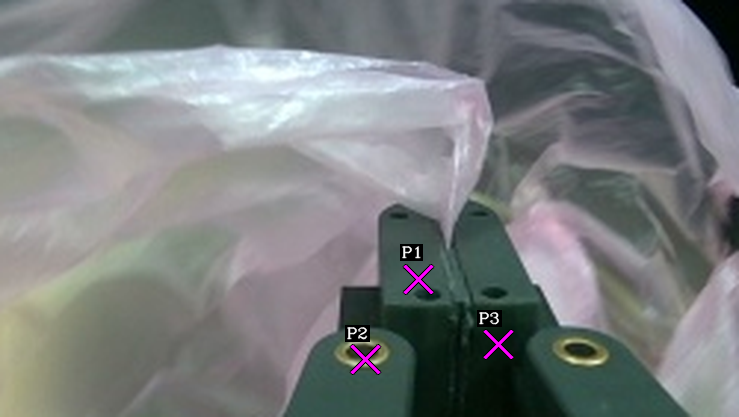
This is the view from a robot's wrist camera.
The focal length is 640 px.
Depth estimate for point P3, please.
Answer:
About 7.9 cm from the camera.
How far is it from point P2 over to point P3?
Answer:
Somewhere around 1.8 cm.
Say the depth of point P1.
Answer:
Roughly 8.6 cm.
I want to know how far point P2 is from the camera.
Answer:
7.1 cm from the camera.
